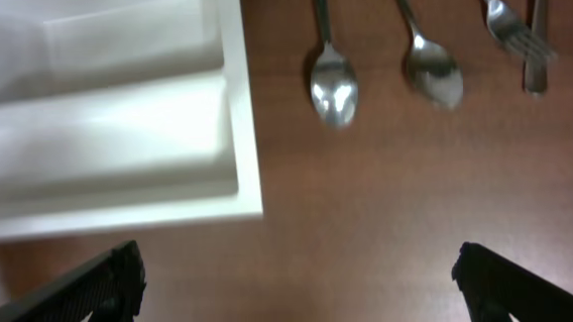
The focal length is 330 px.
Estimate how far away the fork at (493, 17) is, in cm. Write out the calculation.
Actual span ≈ 2.4 cm
Endpoints: (486, 24), (507, 5)
Span in the image = √((507 - 486)² + (24 - 5)²) = 28 px
Depth = focal length · actual span / span in the image = 330 · 2.4 / 28 = 28.3 cm
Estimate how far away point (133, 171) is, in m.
0.32
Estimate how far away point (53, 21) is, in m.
0.33
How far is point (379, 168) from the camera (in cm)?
29.7
